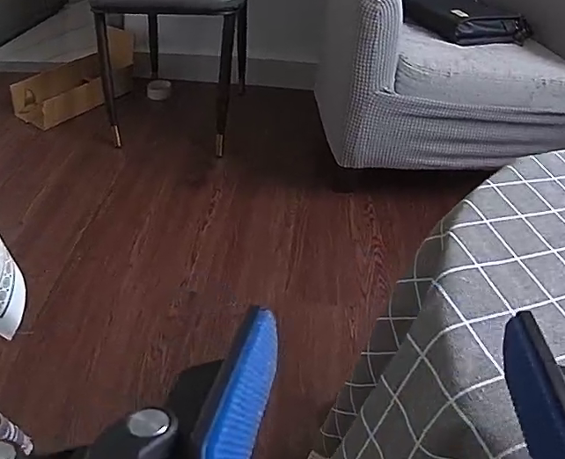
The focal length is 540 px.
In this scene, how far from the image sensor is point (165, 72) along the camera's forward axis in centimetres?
178.7

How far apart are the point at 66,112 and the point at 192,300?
864 millimetres

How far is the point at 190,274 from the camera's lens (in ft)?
3.486

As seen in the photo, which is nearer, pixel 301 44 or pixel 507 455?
pixel 507 455

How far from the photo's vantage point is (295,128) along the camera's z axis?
5.071 feet

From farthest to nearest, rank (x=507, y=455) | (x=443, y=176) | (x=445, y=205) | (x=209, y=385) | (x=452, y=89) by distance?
(x=443, y=176), (x=445, y=205), (x=452, y=89), (x=507, y=455), (x=209, y=385)

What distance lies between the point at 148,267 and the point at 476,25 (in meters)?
0.922

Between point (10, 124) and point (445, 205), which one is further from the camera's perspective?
point (10, 124)

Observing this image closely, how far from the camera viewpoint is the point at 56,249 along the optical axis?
3.616ft

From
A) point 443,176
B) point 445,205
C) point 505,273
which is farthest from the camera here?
point 443,176

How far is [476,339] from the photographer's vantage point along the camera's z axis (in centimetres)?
27.4

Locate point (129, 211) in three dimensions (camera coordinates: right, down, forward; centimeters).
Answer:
(-35.5, -3.7, 121.7)

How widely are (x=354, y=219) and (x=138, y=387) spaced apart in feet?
2.031

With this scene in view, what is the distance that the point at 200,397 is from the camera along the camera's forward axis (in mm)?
96

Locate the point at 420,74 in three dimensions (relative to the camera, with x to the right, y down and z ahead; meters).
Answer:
(0.276, -0.317, 1.045)

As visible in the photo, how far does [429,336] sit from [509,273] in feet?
0.242

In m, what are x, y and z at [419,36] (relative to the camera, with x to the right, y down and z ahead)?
(0.310, -0.451, 1.174)

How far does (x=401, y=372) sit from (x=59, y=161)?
1.295 m

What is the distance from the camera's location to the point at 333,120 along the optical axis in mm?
1204

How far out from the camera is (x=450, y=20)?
1165 mm

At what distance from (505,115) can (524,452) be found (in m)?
1.029

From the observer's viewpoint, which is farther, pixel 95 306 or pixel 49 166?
pixel 49 166

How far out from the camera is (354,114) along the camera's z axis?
1102mm
